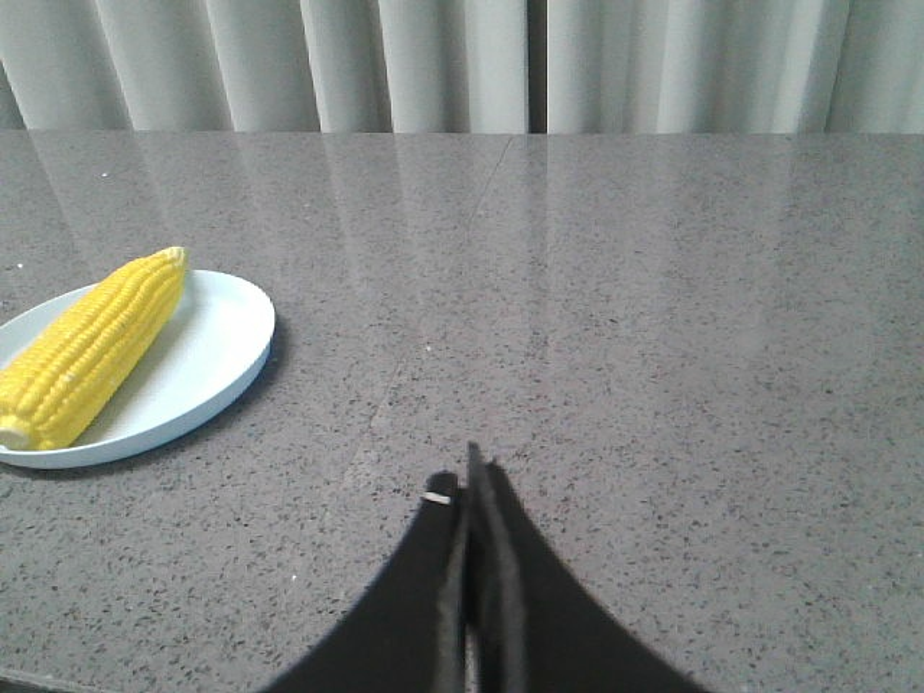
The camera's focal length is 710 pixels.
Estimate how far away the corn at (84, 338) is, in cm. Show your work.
Physical size ≈ 4.9 cm
Edge pixels: (62, 315), (123, 379)
Size in the image = √((123 − 62)² + (379 − 315)²) = 88 px
Distance = focal length × physical size ÷ size in the image = 710 × 4.9 ÷ 88 = 39.5 cm
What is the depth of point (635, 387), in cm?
39.1
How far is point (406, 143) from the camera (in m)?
0.765
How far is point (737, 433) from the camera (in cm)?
35.7
